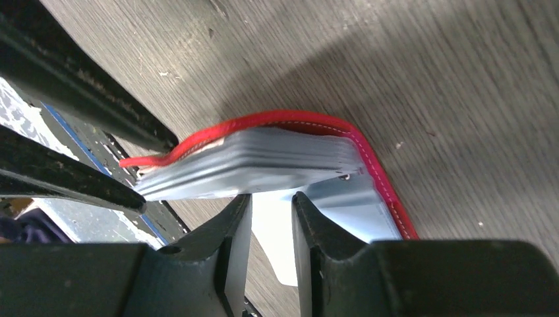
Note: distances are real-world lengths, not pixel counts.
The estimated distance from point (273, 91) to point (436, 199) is 3.2 in.
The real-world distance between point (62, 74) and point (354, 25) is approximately 3.5 in.
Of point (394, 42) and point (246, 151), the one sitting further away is point (246, 151).
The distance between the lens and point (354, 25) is 3.8 in.
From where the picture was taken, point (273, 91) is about 5.1 in away.
